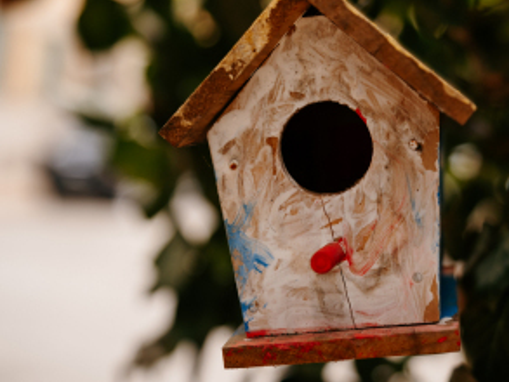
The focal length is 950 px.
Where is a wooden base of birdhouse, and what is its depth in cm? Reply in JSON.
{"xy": [339, 344], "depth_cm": 37.9}
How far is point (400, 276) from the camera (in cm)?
39.4
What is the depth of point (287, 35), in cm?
38.3
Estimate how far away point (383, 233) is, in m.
0.39
